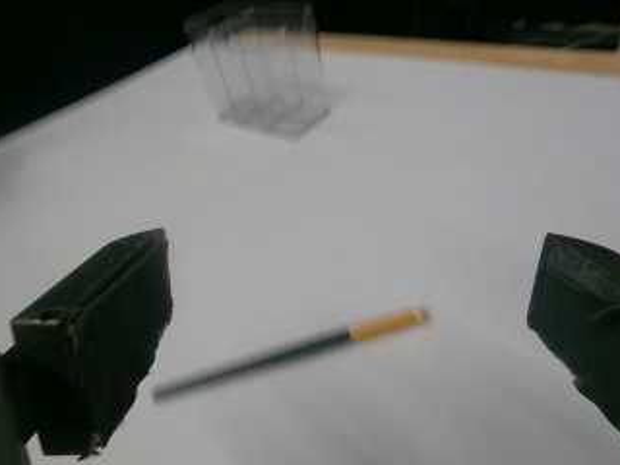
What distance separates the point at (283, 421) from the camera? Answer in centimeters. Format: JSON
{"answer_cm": 20.3}

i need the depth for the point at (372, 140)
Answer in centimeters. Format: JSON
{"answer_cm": 37.5}

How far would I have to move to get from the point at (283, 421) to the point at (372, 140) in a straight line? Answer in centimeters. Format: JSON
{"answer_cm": 25.3}

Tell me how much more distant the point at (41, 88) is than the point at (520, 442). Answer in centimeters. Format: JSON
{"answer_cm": 81.7}

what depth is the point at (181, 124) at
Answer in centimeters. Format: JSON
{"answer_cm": 48.8}

